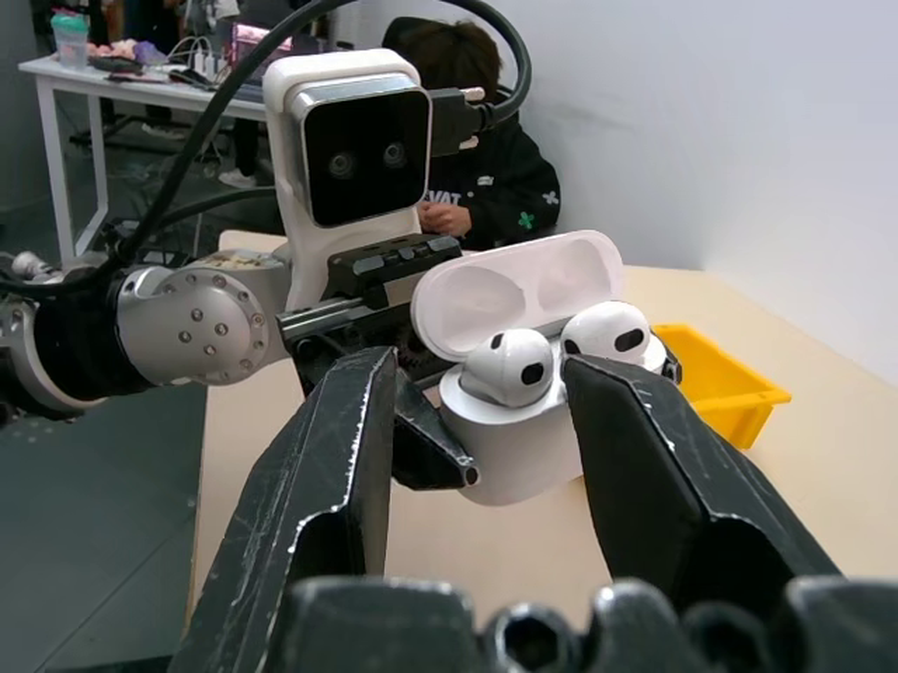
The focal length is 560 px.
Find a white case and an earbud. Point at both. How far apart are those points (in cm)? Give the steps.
White case: pixel (538, 283), depth ≈ 12.9 cm
Earbud: pixel (510, 370), depth ≈ 10.8 cm
Gap across the image ≈ 2.1 cm
Depth gap = 12.9 - 10.8 = 2.1 cm
Straight-line distance = √(gap across the image² + depth gap²) = √(2.1² + 2.1²) = 3.0 cm
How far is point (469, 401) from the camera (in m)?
0.12
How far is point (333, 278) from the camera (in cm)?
18.0
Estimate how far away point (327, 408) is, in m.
0.07
